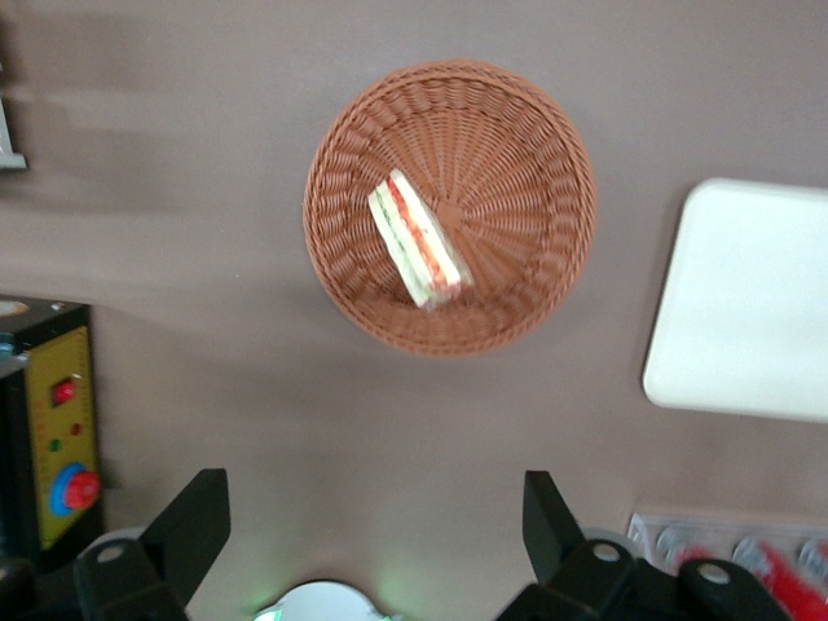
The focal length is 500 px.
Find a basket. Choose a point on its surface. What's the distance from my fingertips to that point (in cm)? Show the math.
Where the fingertips would meet: pixel (380, 477), depth ~ 16.3 cm
Basket: pixel (519, 168), depth ~ 53.1 cm
Forward = object depth - fingertip depth = 53.1 - 16.3 = 36.8 cm
Right of the fingertips ~ 12.0 cm
Down from the fingertips ~ -21.0 cm
Total distance = sqrt(forward**2 + right**2 + down**2) = sqrt(36.8**2 + 12.0**2 + (-21.0)**2) = 44.0 cm
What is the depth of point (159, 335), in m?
0.59
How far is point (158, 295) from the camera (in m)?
0.58
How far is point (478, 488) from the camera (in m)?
0.65
